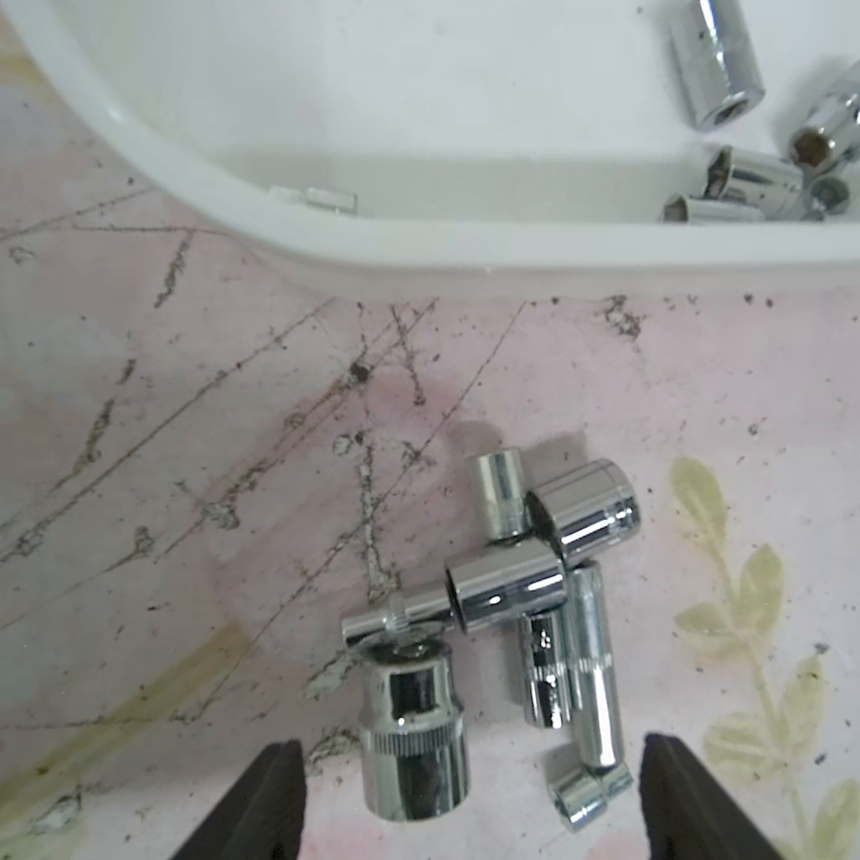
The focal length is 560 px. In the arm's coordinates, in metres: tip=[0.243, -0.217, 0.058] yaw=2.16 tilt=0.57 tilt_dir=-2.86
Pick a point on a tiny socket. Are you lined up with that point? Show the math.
Tiny socket: pixel (583, 800)
Where the gripper would land: (451, 715)
Error right in the image ≈ 0.034 m
Error up in the image ≈ -0.024 m
Image right, in the arm's axes = (cos(yaw), sin(yaw)) = (cos(2.16), sin(2.16)) = (-0.556, 0.831)
Image up, in the arm's axes = (-sin(yaw), cos(yaw)) = (-0.831, -0.556)
Move = error right × image right + error up × image up = 0.034 × (-0.556, 0.831) + (-0.024) × (-0.831, -0.556) = (0.001, 0.042) m
Target = tip + move = (0.243, -0.217) + (0.001, 0.042) = (0.244, -0.175) m
Distance to move = √(0.001² + 0.042²) = 0.042 m
Lined up (within 0.02 m)? 0.042 ≥ 0.02, so no
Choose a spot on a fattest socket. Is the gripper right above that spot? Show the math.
Fattest socket: pixel (414, 729)
Where the gripper would land: (451, 715)
Error right in the image ≈ -0.008 m
Error up in the image ≈ -0.002 m
Image right, in the arm's axes = (cos(yaw), sin(yaw)) = (cos(2.16), sin(2.16)) = (-0.556, 0.831)
Image up, in the arm's axes = (-sin(yaw), cos(yaw)) = (-0.831, -0.556)
Move = error right × image right + error up × image up = -0.008 × (-0.556, 0.831) + (-0.002) × (-0.831, -0.556) = (0.006, -0.006) m
Target = tip + move = (0.243, -0.217) + (0.006, -0.006) = (0.249, -0.223) m
Distance to move = √(0.006² + (-0.006)²) = 0.008 m
Lined up (within 0.02 m)? 0.008 < 0.02, so yes
